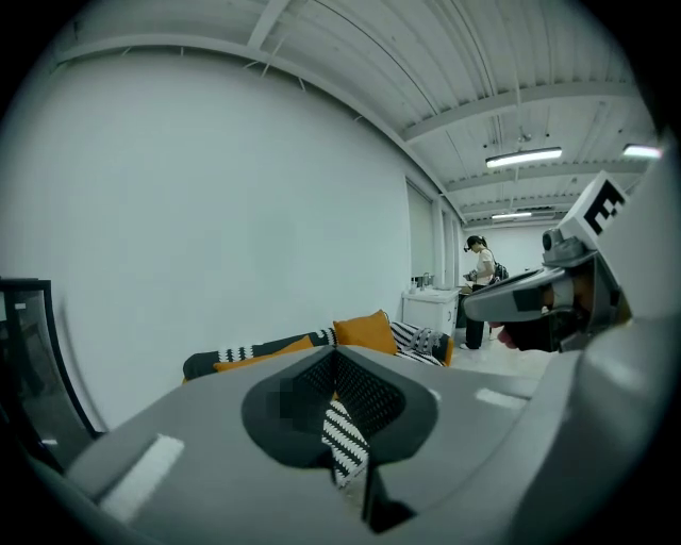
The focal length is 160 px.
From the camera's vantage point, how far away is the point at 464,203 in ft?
12.495

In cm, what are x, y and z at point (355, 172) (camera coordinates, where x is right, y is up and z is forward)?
(15.3, 91.1, 134.8)

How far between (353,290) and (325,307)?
30.3cm

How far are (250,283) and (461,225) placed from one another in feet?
21.305

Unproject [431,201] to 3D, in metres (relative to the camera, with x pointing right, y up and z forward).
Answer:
(2.055, 1.556, 3.142)

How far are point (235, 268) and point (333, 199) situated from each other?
0.848 metres

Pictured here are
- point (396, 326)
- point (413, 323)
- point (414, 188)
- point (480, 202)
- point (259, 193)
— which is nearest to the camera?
point (259, 193)

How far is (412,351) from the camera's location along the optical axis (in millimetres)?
1201

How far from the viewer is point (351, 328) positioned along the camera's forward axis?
3.388 feet

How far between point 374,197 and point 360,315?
1.144 meters

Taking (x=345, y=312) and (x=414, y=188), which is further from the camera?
(x=414, y=188)

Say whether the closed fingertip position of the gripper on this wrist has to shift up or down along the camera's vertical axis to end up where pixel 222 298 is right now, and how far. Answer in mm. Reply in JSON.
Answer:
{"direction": "down", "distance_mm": 89}

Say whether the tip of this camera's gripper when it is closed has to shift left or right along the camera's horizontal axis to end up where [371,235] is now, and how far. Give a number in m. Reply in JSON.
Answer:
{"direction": "right", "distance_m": 0.295}

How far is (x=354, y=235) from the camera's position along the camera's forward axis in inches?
51.91

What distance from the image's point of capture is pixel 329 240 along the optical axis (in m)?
1.153

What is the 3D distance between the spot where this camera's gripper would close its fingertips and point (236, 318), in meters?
0.884

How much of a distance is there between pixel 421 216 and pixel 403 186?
3.333 feet

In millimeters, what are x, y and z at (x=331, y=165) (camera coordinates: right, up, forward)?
(-65, 861, 1169)

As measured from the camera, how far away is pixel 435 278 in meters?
3.182

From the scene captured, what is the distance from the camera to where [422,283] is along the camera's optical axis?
6.834ft

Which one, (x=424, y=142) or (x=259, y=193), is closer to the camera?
(x=259, y=193)

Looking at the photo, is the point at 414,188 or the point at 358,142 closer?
the point at 358,142

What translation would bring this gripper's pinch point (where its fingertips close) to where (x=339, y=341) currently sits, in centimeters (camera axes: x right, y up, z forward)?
(-0.4, -41.9, 92.0)

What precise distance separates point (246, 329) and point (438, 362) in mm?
1371

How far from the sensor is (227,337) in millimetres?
721

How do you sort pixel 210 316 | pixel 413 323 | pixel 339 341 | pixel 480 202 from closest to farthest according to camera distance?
pixel 210 316 < pixel 339 341 < pixel 413 323 < pixel 480 202

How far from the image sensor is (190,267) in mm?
625
